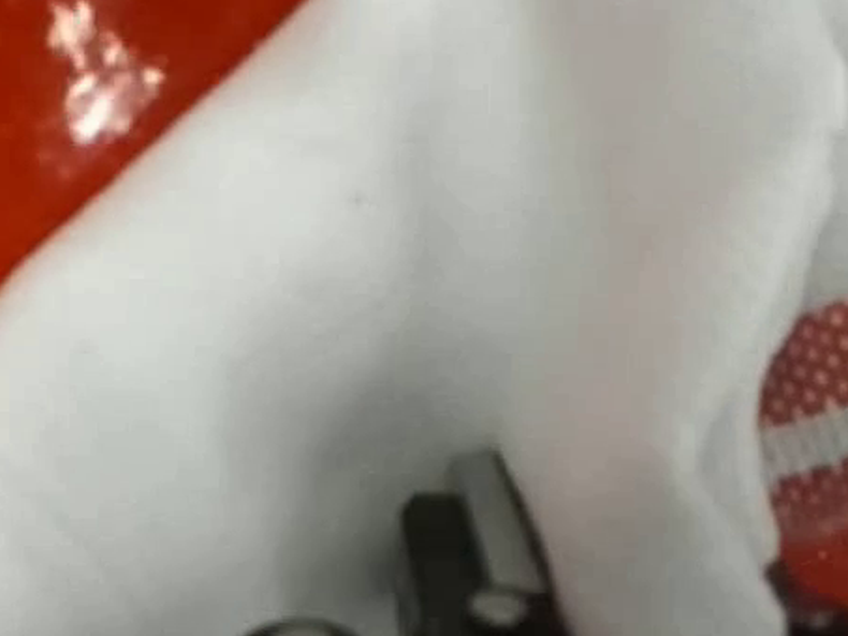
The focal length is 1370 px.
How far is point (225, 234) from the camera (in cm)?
15.0
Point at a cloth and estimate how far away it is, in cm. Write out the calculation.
Position in the image: (671, 195)
Edge pixels: (222, 85), (781, 629)
Span in pixels = √((781 - 222)² + (629 - 85)²) = 780 px
Real span ≈ 8.1 cm
Depth = focal length × real span / span in pixels = 1370 × 8.1 / 780 = 14.2 cm
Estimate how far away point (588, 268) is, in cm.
14.5
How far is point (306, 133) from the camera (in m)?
0.15
